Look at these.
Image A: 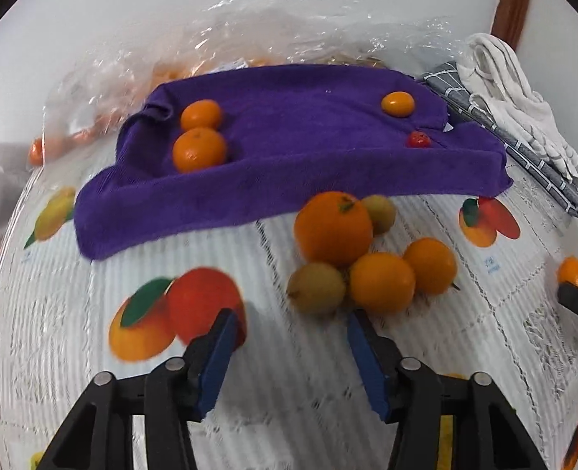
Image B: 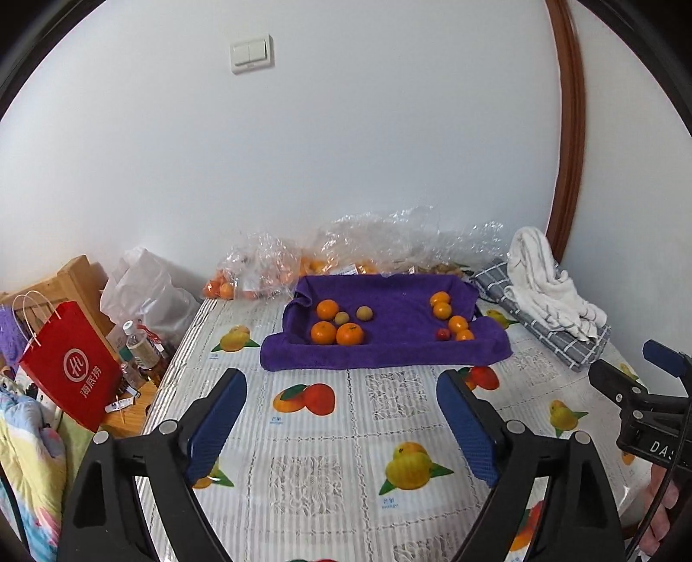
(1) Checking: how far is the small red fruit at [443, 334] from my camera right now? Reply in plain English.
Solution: Somewhere near 408mm.
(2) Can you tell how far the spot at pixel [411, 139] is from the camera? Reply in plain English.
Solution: 493mm or so.
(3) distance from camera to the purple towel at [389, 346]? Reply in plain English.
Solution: Its depth is about 368mm.
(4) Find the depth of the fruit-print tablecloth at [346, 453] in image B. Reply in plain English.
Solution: About 273mm.
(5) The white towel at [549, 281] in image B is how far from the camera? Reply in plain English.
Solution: I'd say 395mm.
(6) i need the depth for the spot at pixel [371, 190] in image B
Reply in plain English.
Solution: Estimated at 555mm.
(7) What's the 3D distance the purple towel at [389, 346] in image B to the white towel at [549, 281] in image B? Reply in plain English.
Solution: approx 350mm
